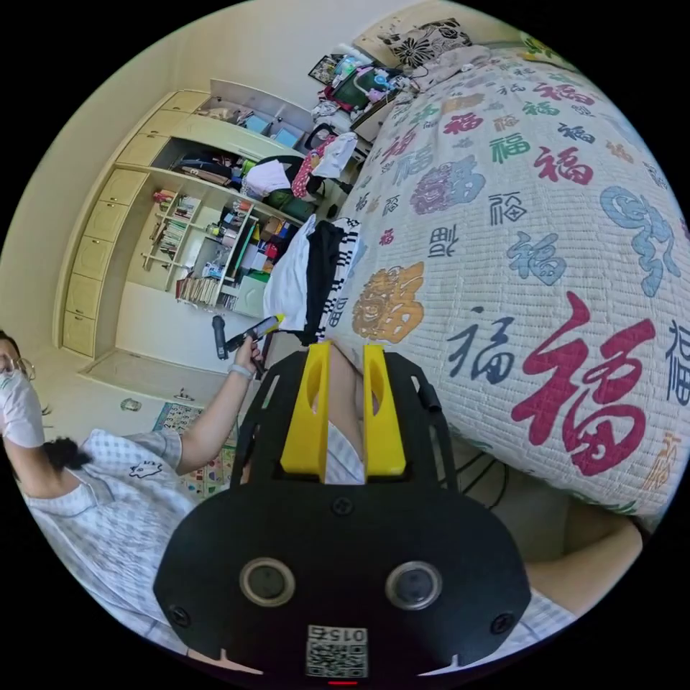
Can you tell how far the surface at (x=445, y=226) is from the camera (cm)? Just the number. 30.6
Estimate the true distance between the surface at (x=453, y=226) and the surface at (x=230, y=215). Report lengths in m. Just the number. 2.539
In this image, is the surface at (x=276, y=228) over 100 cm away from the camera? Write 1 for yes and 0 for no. 1
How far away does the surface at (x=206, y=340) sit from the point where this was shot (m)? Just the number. 2.383
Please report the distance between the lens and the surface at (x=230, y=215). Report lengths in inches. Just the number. 72.2
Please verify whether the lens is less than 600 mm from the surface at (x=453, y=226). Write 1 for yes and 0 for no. 1
